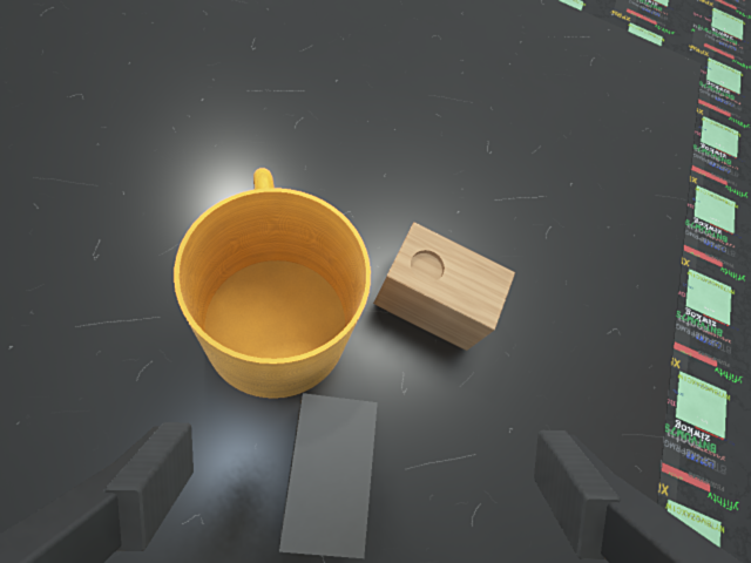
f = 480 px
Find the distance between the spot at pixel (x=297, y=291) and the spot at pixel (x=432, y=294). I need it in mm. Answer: 85 mm
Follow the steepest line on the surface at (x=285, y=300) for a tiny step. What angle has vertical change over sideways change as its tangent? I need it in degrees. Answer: 0 deg
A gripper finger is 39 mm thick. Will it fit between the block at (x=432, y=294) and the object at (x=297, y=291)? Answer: No
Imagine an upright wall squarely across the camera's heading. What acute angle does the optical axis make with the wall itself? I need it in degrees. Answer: 26 deg
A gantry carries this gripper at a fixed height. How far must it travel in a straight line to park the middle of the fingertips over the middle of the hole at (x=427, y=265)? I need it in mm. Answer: 123 mm
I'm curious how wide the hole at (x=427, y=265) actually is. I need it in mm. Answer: 21 mm
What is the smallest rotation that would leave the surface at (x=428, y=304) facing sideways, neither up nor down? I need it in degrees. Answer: 1 deg
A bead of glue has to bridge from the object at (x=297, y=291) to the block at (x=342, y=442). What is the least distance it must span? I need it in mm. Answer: 8 mm
